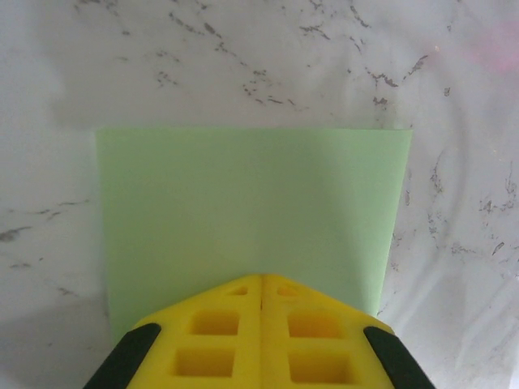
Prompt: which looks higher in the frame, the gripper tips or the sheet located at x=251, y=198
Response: the sheet located at x=251, y=198

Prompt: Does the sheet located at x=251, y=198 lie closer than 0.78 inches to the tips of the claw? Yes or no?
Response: no

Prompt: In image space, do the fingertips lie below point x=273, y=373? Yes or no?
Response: no

